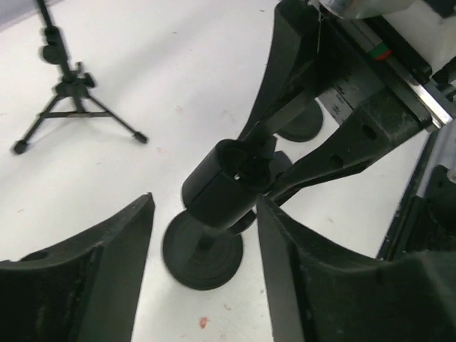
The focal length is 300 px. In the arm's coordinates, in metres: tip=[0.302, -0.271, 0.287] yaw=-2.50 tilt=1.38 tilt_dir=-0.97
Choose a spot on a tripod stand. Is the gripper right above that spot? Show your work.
Tripod stand: pixel (76, 83)
Spot straight below the gripper: (197, 224)
Error right in the picture ≈ -0.148 m
Error up in the picture ≈ 0.219 m
Picture right, in the arm's axes = (cos(yaw), sin(yaw)) = (cos(-2.50), sin(-2.50)) = (-0.801, -0.598)
Picture up, in the arm's axes = (-sin(yaw), cos(yaw)) = (0.598, -0.801)
Move = error right × picture right + error up × picture up = -0.148 × (-0.801, -0.598) + 0.219 × (0.598, -0.801) = (0.250, -0.087) m
New position = tip + move = (0.302, -0.271) + (0.250, -0.087) = (0.552, -0.358) m
Length of the move = √(0.250² + (-0.087)²) = 0.265 m
Lined up (within 0.02 m)? 0.265 ≥ 0.02, so no
